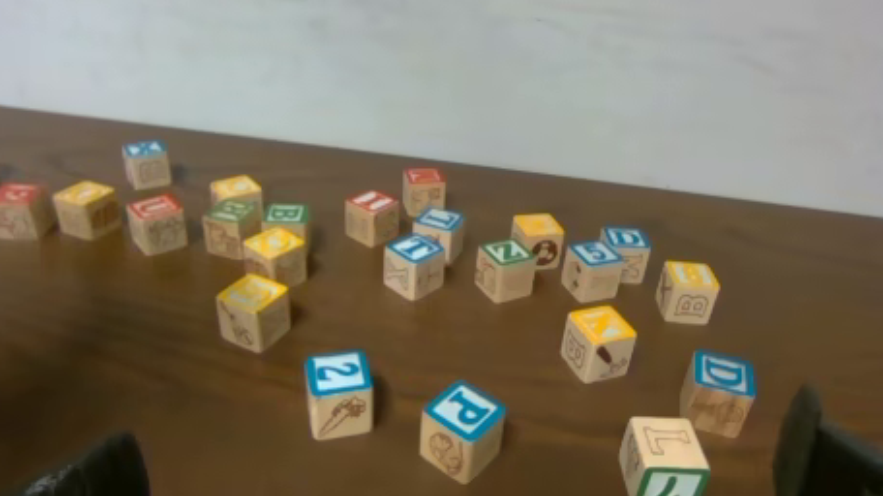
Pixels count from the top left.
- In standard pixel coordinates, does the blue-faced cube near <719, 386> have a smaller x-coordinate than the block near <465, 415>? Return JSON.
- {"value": "no"}
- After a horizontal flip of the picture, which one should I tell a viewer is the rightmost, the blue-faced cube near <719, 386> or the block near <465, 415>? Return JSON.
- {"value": "the block"}
